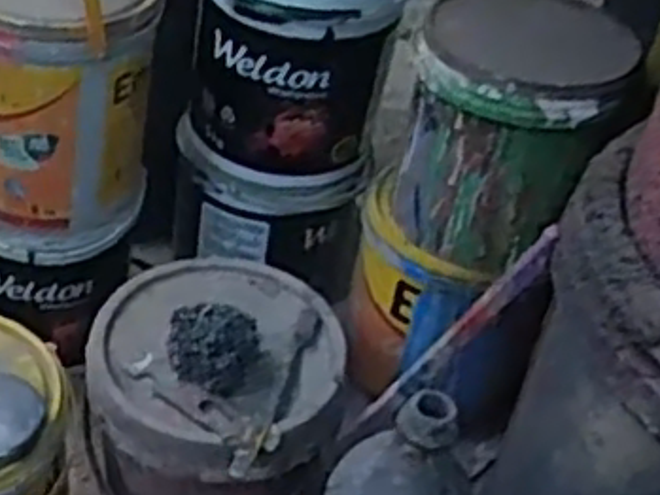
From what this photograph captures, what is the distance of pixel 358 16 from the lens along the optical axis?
87.6 cm

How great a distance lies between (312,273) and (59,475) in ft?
1.22

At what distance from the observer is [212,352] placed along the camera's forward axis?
74.9cm

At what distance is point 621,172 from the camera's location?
70.7cm

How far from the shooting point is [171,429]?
2.450 ft

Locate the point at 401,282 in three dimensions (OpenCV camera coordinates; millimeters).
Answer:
(60, 30, 964)

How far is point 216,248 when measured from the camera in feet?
3.43

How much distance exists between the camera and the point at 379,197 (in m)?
0.97

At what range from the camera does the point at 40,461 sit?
2.388 ft

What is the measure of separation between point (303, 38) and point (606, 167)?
26.9 centimetres

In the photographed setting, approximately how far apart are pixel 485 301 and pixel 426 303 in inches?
6.17

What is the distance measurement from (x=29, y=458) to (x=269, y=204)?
1.173 ft

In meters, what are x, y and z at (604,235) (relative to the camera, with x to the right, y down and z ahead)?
(0.161, -0.008, 0.686)

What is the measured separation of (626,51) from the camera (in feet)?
2.81

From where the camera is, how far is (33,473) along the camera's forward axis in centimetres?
72.1

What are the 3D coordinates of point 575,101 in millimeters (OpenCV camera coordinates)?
(171, -104, 807)

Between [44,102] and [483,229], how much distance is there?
0.35m

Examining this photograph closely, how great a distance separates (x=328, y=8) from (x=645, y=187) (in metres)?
0.31

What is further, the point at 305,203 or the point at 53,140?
the point at 305,203
